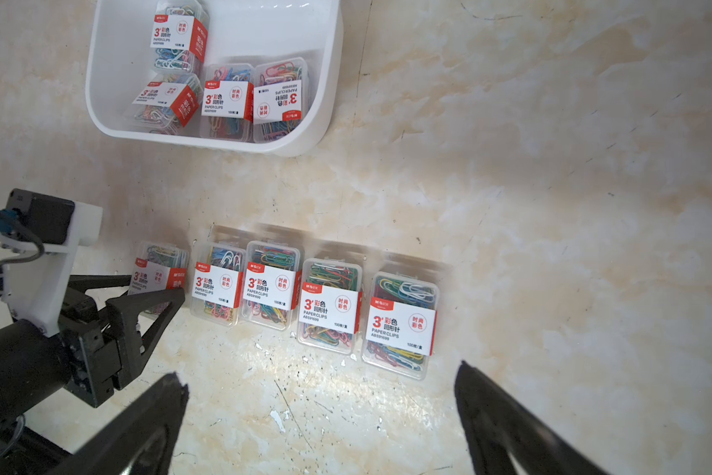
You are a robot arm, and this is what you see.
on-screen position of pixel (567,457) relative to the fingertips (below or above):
Below
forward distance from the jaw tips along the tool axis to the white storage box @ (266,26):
286 millimetres
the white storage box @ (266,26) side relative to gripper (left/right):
Left
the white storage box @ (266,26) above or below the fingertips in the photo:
Above
